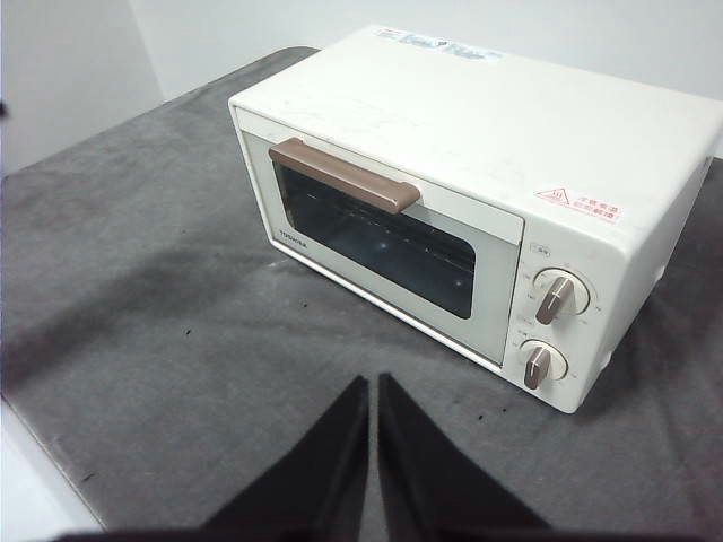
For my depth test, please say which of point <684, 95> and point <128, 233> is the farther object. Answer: Point <128, 233>
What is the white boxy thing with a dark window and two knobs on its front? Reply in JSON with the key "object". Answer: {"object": "toaster oven"}
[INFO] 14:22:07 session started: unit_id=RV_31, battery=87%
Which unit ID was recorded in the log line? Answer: The unit ID recorded was RV_31.
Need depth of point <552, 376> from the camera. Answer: 38.3 cm
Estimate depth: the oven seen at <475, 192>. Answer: 33.2 cm
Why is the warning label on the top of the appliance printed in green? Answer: The warning label is actually printed in red, not green.
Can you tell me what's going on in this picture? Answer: A white toaster oven with a brown handle and two knobs sits on a dark grey surface, with the dark, blurry shape of what is likely a gripper at the bottom edge.
